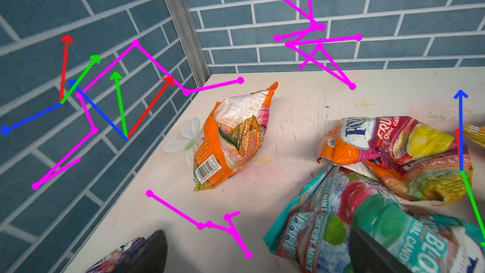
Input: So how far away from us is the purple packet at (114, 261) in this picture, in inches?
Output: 5.8
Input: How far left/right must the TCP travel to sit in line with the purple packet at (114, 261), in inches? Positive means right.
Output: -4.4
